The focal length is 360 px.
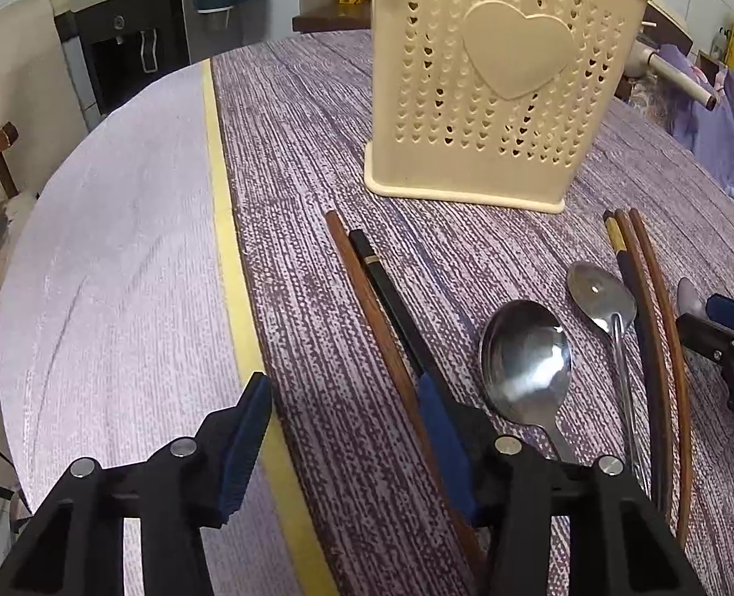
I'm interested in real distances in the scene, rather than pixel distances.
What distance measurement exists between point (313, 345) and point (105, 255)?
0.134 m

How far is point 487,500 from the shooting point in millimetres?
64

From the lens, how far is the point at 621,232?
0.651 ft

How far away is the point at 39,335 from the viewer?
5.10 inches

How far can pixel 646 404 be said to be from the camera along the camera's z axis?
13.0 cm

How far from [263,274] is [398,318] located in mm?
65

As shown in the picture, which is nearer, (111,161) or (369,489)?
(369,489)

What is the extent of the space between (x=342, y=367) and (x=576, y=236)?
0.164 metres

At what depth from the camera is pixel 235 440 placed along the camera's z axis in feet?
0.259

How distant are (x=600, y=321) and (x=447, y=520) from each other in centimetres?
11.1

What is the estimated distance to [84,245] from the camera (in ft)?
0.551

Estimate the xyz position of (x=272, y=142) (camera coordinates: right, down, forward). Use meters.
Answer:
(-0.067, -0.111, 0.236)

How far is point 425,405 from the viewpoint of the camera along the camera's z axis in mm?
107

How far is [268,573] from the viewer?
3.50 inches

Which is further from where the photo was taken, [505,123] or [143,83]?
[143,83]

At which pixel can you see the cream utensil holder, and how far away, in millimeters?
[498,72], 137 millimeters

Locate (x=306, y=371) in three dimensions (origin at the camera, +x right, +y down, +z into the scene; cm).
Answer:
(-2.3, 2.8, 13.6)

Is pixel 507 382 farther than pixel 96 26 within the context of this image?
No
